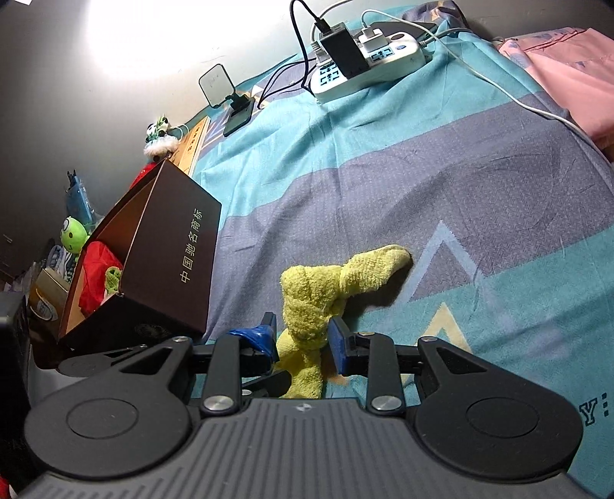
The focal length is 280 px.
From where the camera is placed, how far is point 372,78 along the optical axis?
322 mm

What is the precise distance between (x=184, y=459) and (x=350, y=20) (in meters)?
0.696

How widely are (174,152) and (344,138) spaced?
558mm

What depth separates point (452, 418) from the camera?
0.154ft

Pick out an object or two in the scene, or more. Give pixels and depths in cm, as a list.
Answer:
- towel (307, 303): 19.3 cm
- green plush (75, 234): 68.2 cm

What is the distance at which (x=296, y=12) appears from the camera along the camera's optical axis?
0.455 m

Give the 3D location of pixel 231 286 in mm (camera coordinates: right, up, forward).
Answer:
(-80, -39, 303)

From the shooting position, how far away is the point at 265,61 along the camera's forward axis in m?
0.559

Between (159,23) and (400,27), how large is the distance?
520mm

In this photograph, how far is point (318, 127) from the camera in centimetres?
34.1

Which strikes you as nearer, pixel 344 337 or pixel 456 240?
pixel 344 337

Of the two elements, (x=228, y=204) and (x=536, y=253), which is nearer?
(x=536, y=253)

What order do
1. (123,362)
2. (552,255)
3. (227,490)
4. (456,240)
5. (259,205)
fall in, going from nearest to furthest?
(227,490) → (123,362) → (552,255) → (456,240) → (259,205)

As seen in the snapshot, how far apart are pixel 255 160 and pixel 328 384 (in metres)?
0.323

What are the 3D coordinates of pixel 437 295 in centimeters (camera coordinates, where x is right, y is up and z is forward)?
(9.2, -3.2, 18.3)

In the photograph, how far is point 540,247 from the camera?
0.149m

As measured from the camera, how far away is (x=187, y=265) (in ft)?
1.013

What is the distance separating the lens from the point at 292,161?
1.141ft
